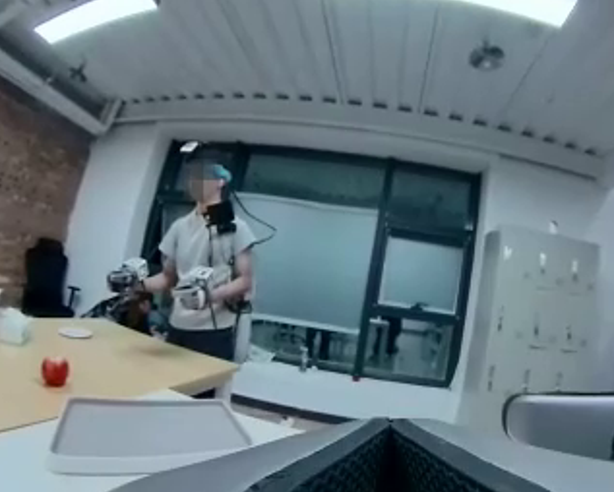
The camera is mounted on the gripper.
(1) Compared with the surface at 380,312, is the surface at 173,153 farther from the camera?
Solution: Yes.
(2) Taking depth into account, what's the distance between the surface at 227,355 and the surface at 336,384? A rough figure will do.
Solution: Around 4 ft.
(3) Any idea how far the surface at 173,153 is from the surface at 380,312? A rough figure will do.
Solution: Around 10 ft.
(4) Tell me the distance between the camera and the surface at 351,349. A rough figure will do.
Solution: Around 9 ft.
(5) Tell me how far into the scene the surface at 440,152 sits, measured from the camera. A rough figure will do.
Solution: Around 8 ft.
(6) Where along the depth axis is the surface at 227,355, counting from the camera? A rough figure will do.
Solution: Around 5 ft.
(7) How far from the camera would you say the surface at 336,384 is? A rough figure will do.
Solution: Around 8 ft.
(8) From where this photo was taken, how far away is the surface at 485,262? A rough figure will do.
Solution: Around 7 ft.
